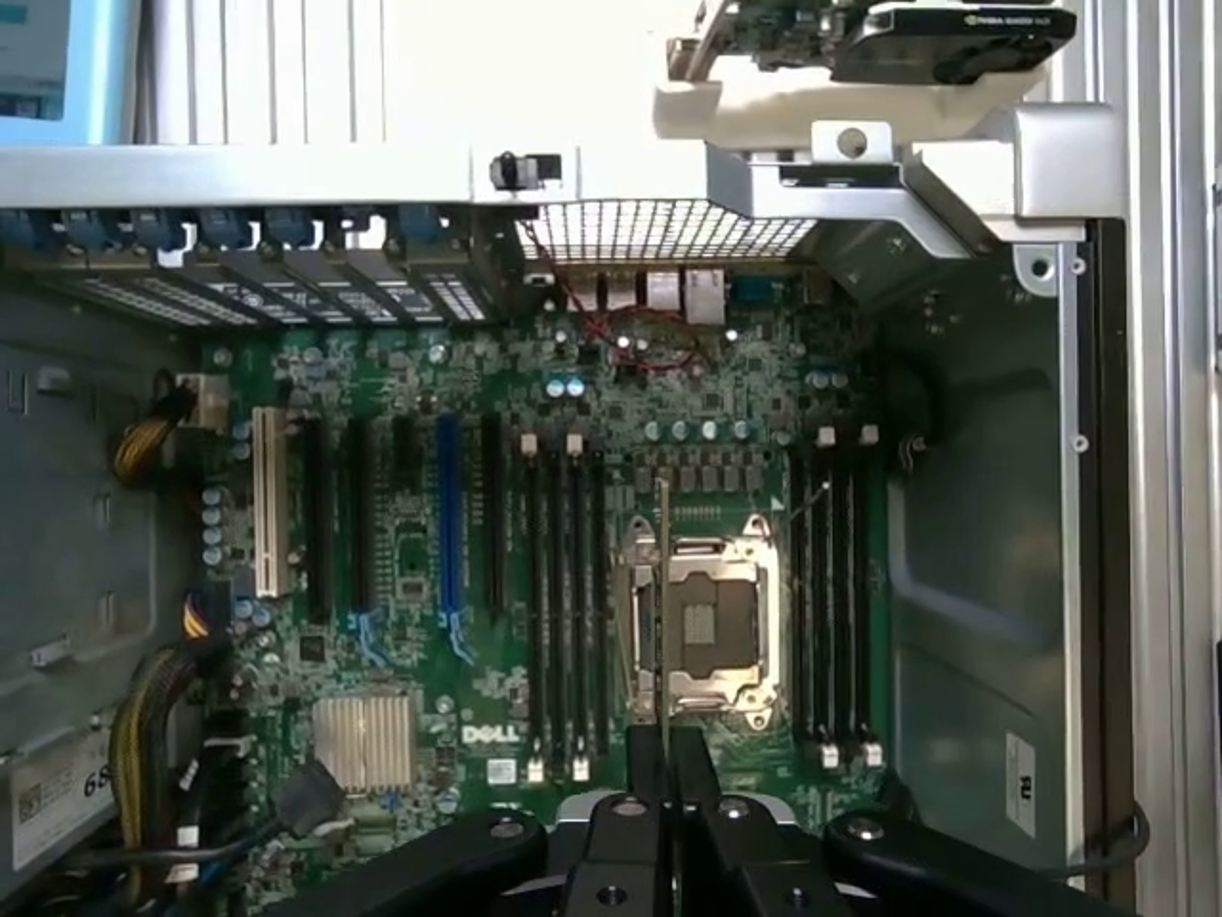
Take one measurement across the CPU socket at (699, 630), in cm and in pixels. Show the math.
True span ≈ 8.3 cm
Opposite edges: (699, 537), (699, 711)
Span in the image = 711 - 537 = 174 px
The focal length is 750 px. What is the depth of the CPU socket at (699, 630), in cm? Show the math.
Distance from the camera = focal length * true span / span in the image = 750 * 8.3 / 174 = 35.8 cm
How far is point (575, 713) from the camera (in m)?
0.356
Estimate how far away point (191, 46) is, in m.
0.365
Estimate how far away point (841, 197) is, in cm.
22.5
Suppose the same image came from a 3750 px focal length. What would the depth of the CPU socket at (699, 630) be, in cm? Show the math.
Distance from the camera = focal length * true span / span in the image = 3750 * 8.3 / 174 = 178.9 cm
